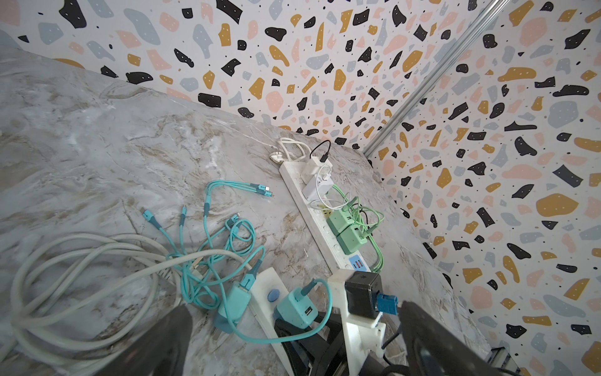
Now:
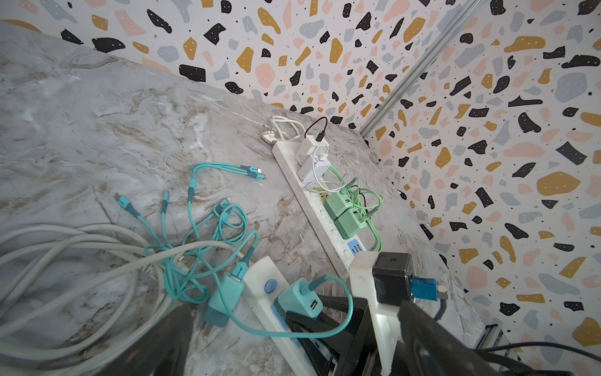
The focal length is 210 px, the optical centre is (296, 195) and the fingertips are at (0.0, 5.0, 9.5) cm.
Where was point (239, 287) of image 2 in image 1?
[247, 297]
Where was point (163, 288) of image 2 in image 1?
[180, 293]
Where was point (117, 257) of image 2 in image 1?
[141, 264]
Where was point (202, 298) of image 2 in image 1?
[214, 305]
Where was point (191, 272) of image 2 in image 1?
[204, 280]
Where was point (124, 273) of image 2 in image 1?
[145, 277]
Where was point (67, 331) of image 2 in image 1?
[98, 327]
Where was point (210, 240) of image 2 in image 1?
[222, 249]
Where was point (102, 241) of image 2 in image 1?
[129, 249]
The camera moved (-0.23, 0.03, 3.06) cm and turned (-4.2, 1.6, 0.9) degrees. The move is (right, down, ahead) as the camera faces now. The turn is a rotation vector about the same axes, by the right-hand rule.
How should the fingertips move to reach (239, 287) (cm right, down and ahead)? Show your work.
Same point in image 1: (247, 297)
Lens distortion: small
With the camera's turn undone = (247, 297) rotated by (4.2, -1.6, -0.9) degrees = (244, 280)
Shift in y = 280 - 287 = -7 px, too small to triangulate
Depth by eye: about 23.2 cm
Right of the camera: about -6.3 cm
Down from the camera: about 9.5 cm
From the fingertips = (right, down, depth) - fingertips = (-6.3, 9.5, 23.2) - (0.0, 5.0, 9.5) = (-6.3, 4.5, 13.7) cm
If I closed now, would that point be between the fingertips? no
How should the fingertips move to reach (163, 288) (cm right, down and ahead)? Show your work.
Same point in image 1: (180, 293)
Lens distortion: small
With the camera's turn undone = (180, 293) rotated by (4.2, -1.6, -0.9) degrees = (177, 278)
Shift in x = 177 - 163 = 14 px
Pixels from centre = 177 - 296 = -119 px
Depth = (focal length * move right - pixels from centre * move ahead) / shift = (210 * (-0.23) - (-119) * 3.06) / 14 = (-48.3 - (-364.14)) / 14 = 315.84 / 14 = 22.6 cm
Right of the camera: about -14.3 cm
Down from the camera: about 9.4 cm
From the fingertips = (right, down, depth) - fingertips = (-14.3, 9.4, 22.6) - (0.0, 5.0, 9.5) = (-14.3, 4.4, 13.1) cm
If I closed now, would that point be between the fingertips? no
